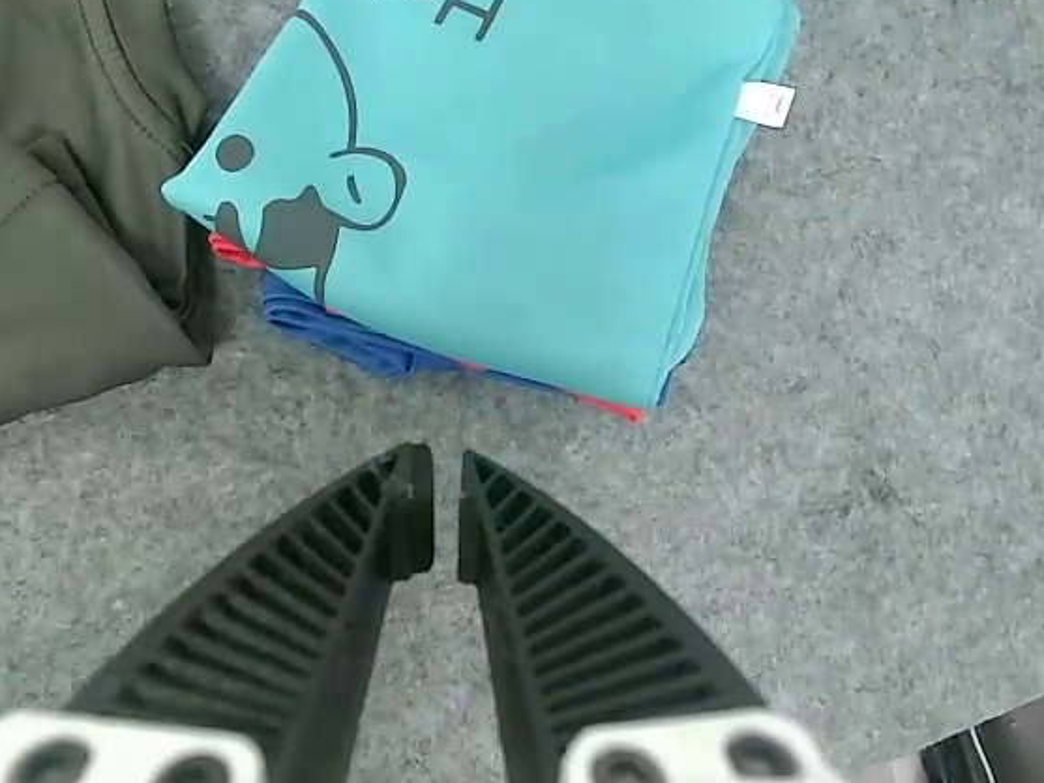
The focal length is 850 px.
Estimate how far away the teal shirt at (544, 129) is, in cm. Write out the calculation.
Real span ≈ 13.4 cm
Edges: (284, 26), (723, 201)
Span in the image = √((723 - 284)² + (201 - 26)²) = 473 px
Depth = focal length · real span / span in the image = 850 · 13.4 / 473 = 24.1 cm
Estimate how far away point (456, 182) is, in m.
0.233
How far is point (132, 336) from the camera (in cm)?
27.0
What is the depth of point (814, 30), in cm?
34.1
